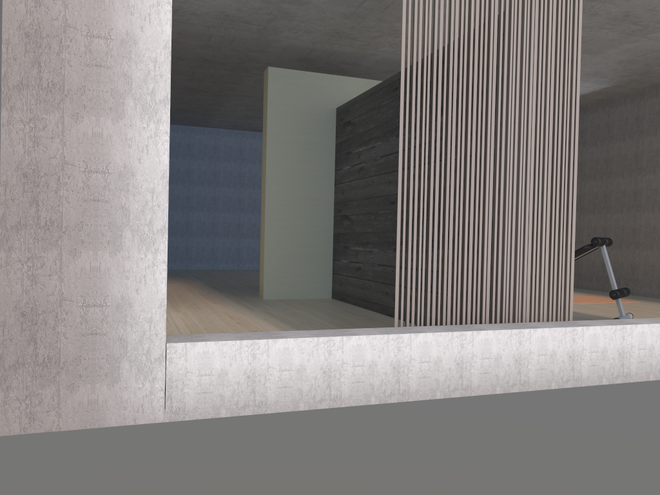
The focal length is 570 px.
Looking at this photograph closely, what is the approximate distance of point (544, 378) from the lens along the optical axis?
287 cm

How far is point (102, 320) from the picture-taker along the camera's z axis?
2.15 meters

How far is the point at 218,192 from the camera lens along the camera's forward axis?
11.2m

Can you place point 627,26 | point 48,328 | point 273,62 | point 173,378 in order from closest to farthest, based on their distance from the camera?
point 48,328, point 173,378, point 627,26, point 273,62

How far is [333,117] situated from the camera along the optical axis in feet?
21.1

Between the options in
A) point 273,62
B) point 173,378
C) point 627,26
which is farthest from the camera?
point 273,62

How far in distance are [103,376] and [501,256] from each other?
2003mm

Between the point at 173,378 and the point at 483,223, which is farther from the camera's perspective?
the point at 483,223

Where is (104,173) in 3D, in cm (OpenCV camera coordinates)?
(-85, -28, 214)

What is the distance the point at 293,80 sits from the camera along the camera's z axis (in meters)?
6.26

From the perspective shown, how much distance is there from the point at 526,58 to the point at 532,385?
1.70 metres

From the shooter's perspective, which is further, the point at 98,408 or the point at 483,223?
the point at 483,223

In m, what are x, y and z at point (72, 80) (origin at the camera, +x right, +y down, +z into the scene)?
(-0.94, -0.61, 2.09)

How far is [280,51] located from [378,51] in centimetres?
109

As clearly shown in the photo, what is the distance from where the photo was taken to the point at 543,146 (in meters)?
3.12

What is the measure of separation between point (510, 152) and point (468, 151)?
26 cm

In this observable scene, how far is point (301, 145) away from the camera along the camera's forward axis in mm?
6307

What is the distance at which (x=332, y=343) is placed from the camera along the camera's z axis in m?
2.48

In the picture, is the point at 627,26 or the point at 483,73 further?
the point at 627,26

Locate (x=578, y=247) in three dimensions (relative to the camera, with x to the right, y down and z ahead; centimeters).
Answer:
(378, 0, 869)

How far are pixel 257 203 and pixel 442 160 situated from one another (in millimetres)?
8863

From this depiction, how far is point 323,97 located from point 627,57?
340 cm

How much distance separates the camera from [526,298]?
3083mm
